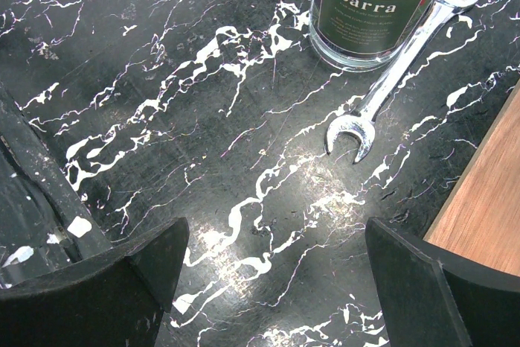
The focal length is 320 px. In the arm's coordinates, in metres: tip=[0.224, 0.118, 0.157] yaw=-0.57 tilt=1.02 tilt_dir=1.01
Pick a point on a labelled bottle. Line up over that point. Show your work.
Labelled bottle: pixel (361, 29)
Where the gripper would land: (280, 226)
Error right in the picture ≈ 0.062 m
Error up in the picture ≈ 0.141 m
Picture right, in the arm's axes = (cos(yaw), sin(yaw)) = (cos(-0.57), sin(-0.57)) = (0.842, -0.540)
Picture up, in the arm's axes = (-sin(yaw), cos(yaw)) = (0.540, 0.842)
Move = error right × picture right + error up × picture up = 0.062 × (0.842, -0.540) + 0.141 × (0.540, 0.842) = (0.128, 0.085) m
New position = tip + move = (0.224, 0.118) + (0.128, 0.085) = (0.352, 0.203) m
Length of the move = √(0.128² + 0.085²) = 0.154 m
Lined up to begin with (within 0.02 m)? 0.154 ≥ 0.02, so no
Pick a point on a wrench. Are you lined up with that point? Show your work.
Wrench: pixel (355, 123)
Where the gripper would land: (280, 226)
Error right in the picture ≈ 0.070 m
Error up in the picture ≈ 0.094 m
Picture right, in the arm's axes = (cos(yaw), sin(yaw)) = (cos(-0.57), sin(-0.57)) = (0.842, -0.540)
Picture up, in the arm's axes = (-sin(yaw), cos(yaw)) = (0.540, 0.842)
Move = error right × picture right + error up × picture up = 0.070 × (0.842, -0.540) + 0.094 × (0.540, 0.842) = (0.110, 0.041) m
New position = tip + move = (0.224, 0.118) + (0.110, 0.041) = (0.334, 0.159) m
Length of the move = √(0.110² + 0.041²) = 0.117 m
Lined up (within 0.02 m)? 0.117 ≥ 0.02, so no
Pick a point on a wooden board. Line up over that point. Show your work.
Wooden board: pixel (515, 223)
Where the gripper would land: (280, 226)
Error right in the picture ≈ 0.201 m
Error up in the picture ≈ -0.001 m
Picture right, in the arm's axes = (cos(yaw), sin(yaw)) = (cos(-0.57), sin(-0.57)) = (0.842, -0.540)
Picture up, in the arm's axes = (-sin(yaw), cos(yaw)) = (0.540, 0.842)
Move = error right × picture right + error up × picture up = 0.201 × (0.842, -0.540) + (-0.001) × (0.540, 0.842) = (0.169, -0.109) m
New position = tip + move = (0.224, 0.118) + (0.169, -0.109) = (0.393, 0.009) m
Length of the move = √(0.169² + (-0.109)²) = 0.201 m
Lined up to begin with (within 0.02 m)? 0.201 ≥ 0.02, so no
